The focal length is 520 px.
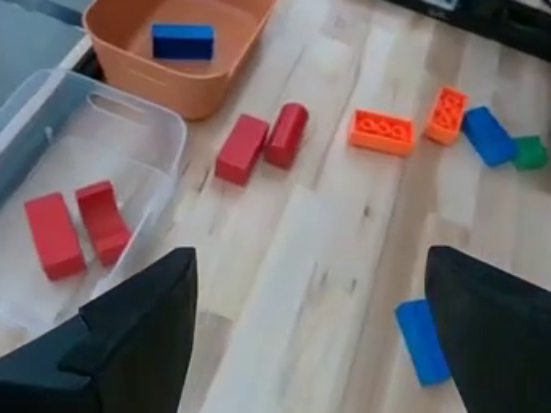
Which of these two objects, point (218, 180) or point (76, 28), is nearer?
point (218, 180)

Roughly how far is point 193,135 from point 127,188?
0.285ft

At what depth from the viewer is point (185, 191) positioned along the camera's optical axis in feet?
1.57

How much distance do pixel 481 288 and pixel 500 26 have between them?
0.67 metres

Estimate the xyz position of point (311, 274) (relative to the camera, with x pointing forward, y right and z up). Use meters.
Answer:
(0.459, 0.031, -0.059)

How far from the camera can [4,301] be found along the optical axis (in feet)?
1.31

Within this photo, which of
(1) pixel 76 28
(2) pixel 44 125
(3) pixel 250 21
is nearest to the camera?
(2) pixel 44 125

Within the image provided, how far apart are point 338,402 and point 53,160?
0.32m

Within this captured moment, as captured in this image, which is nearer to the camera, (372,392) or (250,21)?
(372,392)

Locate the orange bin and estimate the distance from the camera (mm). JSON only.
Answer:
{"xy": [122, 18], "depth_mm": 522}

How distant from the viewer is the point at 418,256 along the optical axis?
19.17 inches

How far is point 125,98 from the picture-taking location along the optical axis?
0.43 m

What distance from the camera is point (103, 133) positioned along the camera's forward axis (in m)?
0.49

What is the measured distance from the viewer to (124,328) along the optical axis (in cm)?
7.0

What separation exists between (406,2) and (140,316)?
2.229ft

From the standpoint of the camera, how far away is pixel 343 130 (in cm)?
54.8

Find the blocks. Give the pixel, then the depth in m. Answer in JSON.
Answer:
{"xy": [244, 148], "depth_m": 0.479}

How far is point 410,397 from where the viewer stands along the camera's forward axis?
420 mm

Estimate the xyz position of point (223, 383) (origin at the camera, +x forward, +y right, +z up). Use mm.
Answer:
(401, -40, -135)
